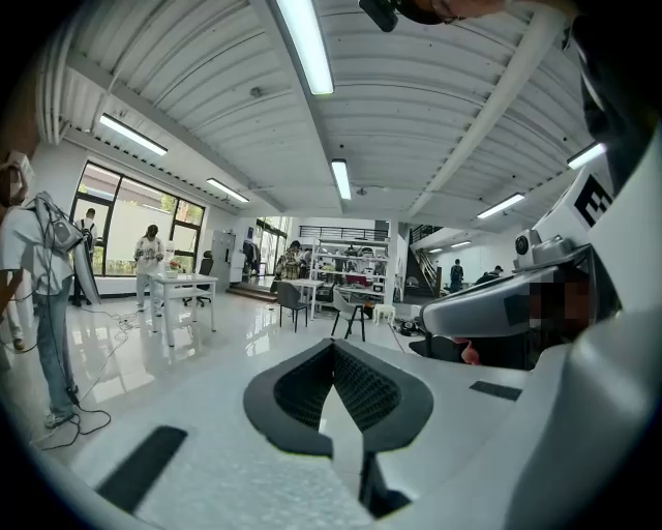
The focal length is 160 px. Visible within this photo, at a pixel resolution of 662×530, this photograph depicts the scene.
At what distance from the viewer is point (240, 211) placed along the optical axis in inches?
194.16

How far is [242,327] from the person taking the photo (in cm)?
225.9

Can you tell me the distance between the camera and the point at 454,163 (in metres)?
1.653

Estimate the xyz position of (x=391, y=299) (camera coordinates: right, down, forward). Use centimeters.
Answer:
(163.4, 99.2, 392.0)

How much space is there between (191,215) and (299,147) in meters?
3.998

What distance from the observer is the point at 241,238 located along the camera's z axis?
5108mm

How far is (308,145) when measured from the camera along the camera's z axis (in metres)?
2.046

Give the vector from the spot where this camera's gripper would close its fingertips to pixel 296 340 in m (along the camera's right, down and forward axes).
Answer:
(-0.505, 1.106, 2.049)

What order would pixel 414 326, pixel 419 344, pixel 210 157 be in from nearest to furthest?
pixel 419 344 < pixel 210 157 < pixel 414 326

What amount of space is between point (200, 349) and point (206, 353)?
0.421 feet

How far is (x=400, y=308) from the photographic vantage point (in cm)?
399.8

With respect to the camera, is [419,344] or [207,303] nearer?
[419,344]

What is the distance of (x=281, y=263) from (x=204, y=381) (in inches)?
105.21

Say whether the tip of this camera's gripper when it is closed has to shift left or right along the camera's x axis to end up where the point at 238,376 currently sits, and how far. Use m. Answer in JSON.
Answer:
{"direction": "left", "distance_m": 0.876}

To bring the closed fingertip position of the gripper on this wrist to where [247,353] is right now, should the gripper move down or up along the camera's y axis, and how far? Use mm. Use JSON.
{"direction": "down", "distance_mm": 1040}

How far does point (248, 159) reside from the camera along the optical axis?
2.388 meters

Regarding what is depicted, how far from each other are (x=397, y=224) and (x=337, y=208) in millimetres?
1768

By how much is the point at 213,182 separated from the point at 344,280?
377.6 centimetres

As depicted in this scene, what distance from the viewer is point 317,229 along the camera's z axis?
5249 millimetres

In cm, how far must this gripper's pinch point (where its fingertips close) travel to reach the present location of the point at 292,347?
218.7

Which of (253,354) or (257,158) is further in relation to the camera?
(257,158)

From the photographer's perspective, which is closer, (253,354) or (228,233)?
(253,354)

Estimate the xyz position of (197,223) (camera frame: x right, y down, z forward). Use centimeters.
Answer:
(-409.4, -121.2, 389.5)

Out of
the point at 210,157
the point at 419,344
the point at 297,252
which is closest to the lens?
the point at 419,344

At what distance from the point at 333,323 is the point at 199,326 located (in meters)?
2.422

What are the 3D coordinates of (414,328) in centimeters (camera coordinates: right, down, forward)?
(169.6, 133.6, 277.9)

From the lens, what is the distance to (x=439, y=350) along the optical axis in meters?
1.028
